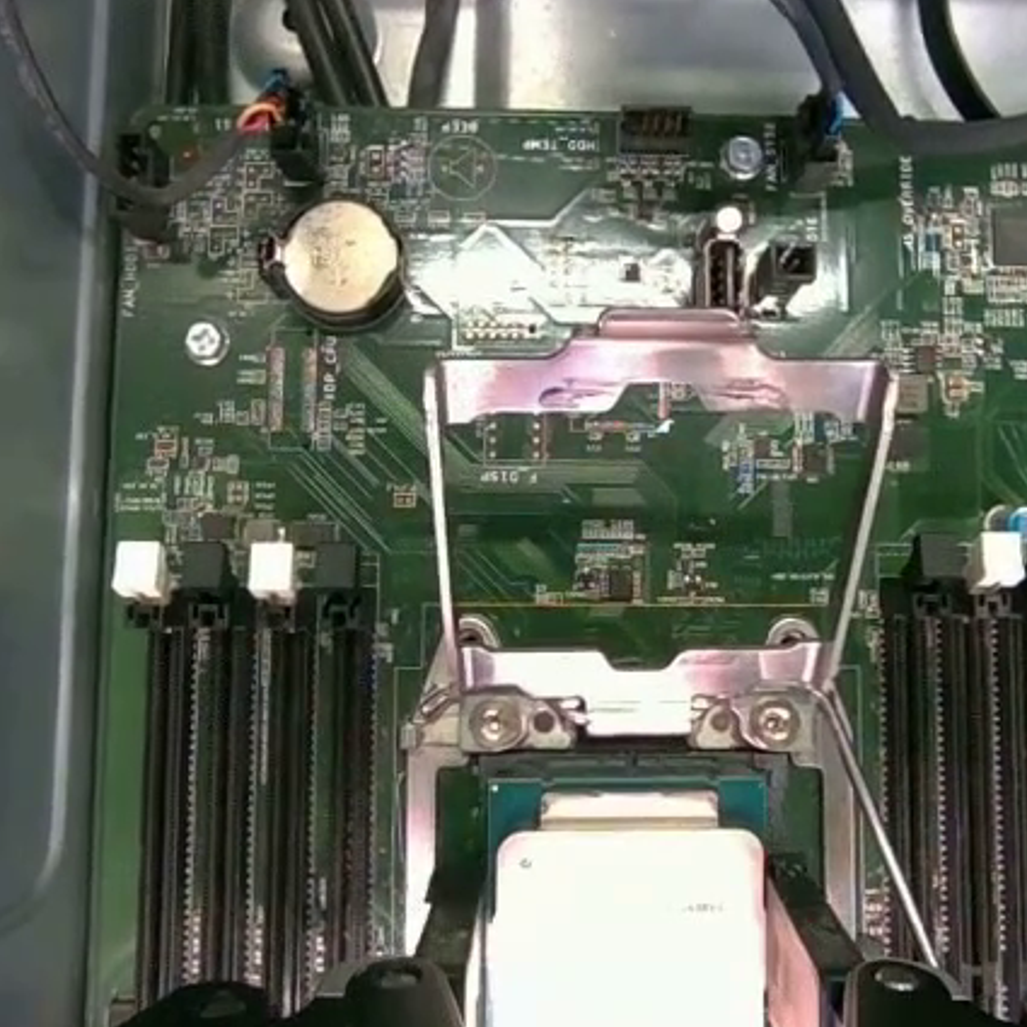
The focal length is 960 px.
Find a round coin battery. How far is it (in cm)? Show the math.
Position in the image: (339, 250)
Edge pixels: (298, 211), (380, 325)
Span in the image = √((380 − 298)² + (325 − 211)²) = 140 px
Real span ≈ 2.4 cm
Depth = focal length × real span ÷ span in the image = 960 × 2.4 ÷ 140 = 16.5 cm
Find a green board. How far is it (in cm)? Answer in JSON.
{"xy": [598, 235], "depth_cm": 17.2}
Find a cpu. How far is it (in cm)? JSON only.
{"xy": [624, 955], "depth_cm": 14.2}
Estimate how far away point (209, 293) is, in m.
0.17
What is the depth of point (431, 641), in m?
0.16
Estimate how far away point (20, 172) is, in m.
0.14
